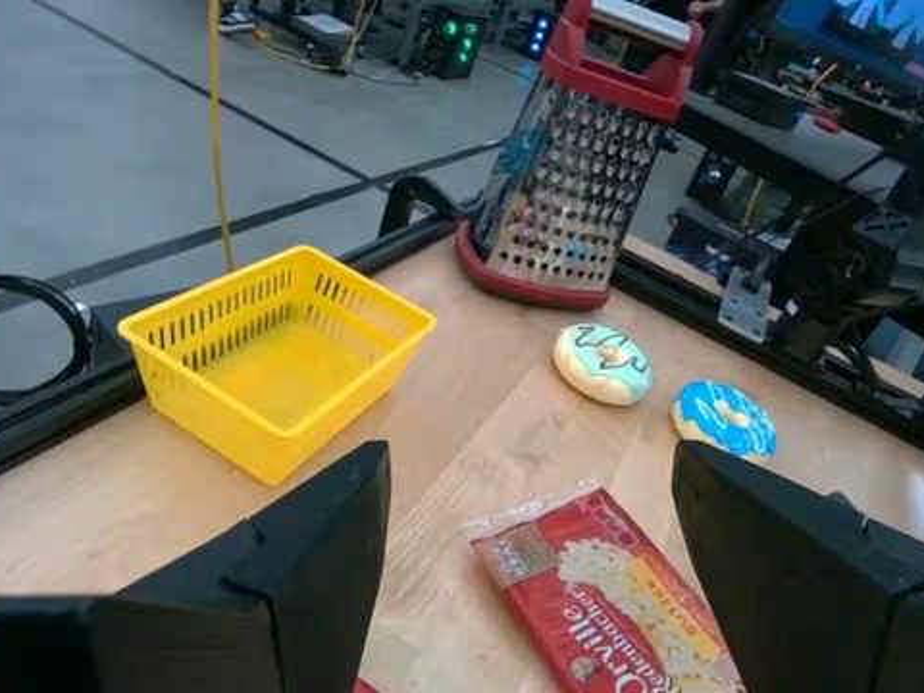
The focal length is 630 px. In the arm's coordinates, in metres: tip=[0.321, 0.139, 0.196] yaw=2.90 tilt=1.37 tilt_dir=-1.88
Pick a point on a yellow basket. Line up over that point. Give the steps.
Yellow basket: at (278, 347)
Spot straight below the gripper: below the image
Offset right in the image ≈ -0.089 m
Offset up in the image ≈ 0.270 m
Image right, in the arm's axes = (cos(yaw), sin(yaw)) = (cos(2.90), sin(2.90)) = (-0.971, 0.239)
Image up, in the arm's axes = (-sin(yaw), cos(yaw)) = (-0.239, -0.971)
Move = offset right · image right + offset up · image up = -0.089 · (-0.971, 0.239) + 0.270 · (-0.239, -0.971) = (0.022, -0.283) m
Goal = tip + move = (0.321, 0.139) + (0.022, -0.283) = (0.343, -0.144) m
Length of the move = √(0.022² + (-0.283)²) = 0.284 m
Lined up to begin with (within 0.02 m)? 0.284 ≥ 0.02, so no
